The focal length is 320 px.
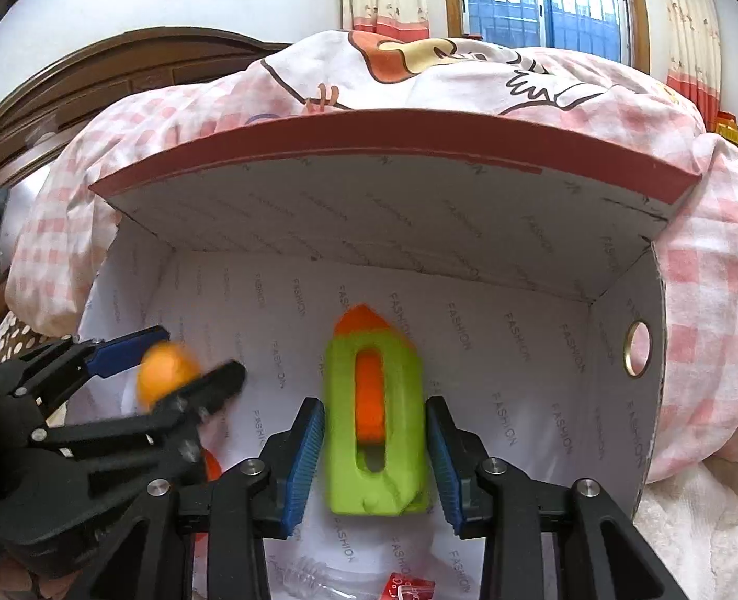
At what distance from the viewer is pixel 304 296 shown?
0.16 meters

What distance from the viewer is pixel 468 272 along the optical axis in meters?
0.13

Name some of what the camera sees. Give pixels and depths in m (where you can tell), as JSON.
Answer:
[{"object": "window", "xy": [543, 8]}, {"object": "wooden headboard", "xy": [114, 71]}, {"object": "ball", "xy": [164, 371], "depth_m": 0.131}]

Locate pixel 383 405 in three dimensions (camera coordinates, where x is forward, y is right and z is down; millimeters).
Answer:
(107, 5, 36)

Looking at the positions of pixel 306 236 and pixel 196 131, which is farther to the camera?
pixel 196 131

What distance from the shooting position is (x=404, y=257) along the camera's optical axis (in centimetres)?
13.8

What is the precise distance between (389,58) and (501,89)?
0.08 m

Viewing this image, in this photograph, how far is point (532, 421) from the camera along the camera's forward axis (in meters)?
0.11

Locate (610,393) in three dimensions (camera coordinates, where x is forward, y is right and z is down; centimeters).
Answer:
(8.9, 8.8, 3.2)

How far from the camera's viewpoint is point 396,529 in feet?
0.35

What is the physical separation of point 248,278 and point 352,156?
4.66 inches

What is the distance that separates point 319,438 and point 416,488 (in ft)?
0.13

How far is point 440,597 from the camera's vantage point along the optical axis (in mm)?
88

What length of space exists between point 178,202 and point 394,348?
130 millimetres

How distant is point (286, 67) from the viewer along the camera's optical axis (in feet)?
0.58

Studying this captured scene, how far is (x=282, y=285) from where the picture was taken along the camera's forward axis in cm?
17.0

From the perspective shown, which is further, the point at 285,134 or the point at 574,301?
the point at 574,301

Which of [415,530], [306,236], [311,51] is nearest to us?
[415,530]
